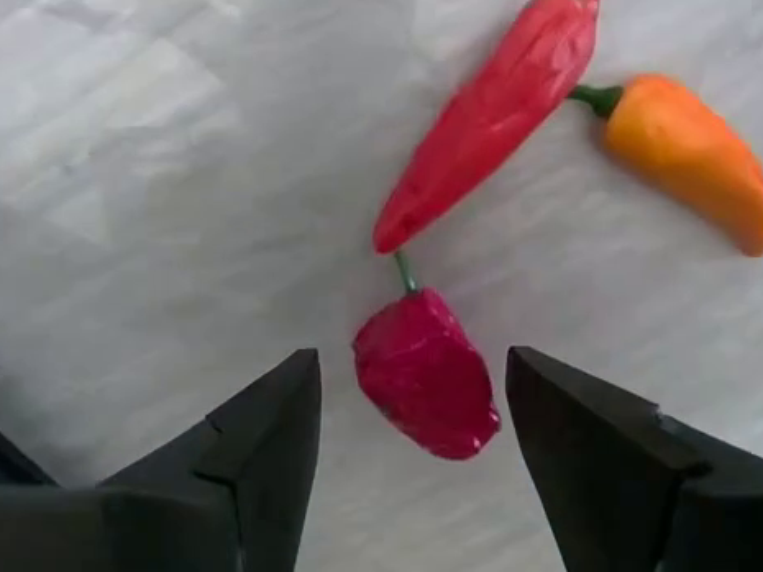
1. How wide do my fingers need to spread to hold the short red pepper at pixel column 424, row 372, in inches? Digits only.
0.9
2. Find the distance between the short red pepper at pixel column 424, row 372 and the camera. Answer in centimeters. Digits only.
10.1
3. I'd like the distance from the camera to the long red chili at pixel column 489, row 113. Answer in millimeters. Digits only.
89
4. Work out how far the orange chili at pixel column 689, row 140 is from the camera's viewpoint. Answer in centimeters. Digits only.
9.3
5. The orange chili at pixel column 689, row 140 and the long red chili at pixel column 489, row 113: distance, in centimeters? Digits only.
3.7
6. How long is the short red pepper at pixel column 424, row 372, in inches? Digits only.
1.4
